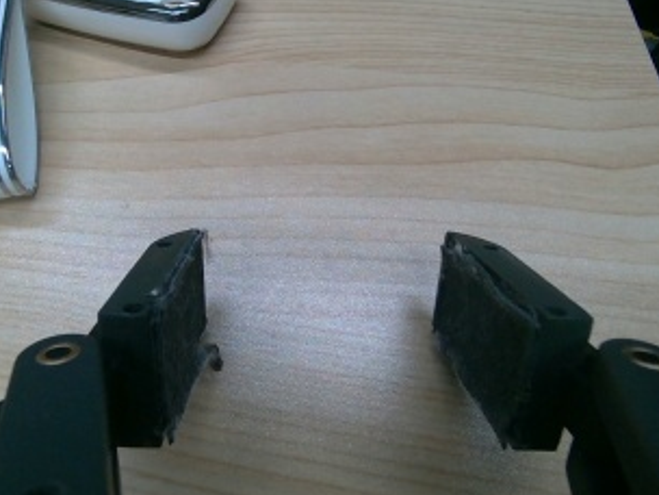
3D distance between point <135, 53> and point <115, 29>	0.9 centimetres
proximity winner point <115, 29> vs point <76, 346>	Point <76, 346>
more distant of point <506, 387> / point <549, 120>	Point <549, 120>
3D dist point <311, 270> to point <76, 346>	6.2 centimetres
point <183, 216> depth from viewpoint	11.9 centimetres
